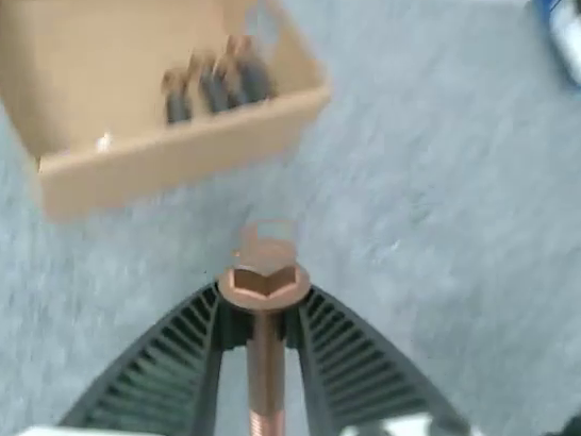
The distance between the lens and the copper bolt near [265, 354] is 121 mm.
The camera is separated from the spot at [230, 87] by 361 mm.
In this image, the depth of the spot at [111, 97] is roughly 334 mm.
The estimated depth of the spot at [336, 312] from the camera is 106 mm.
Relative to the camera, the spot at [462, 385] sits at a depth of 343 mm.
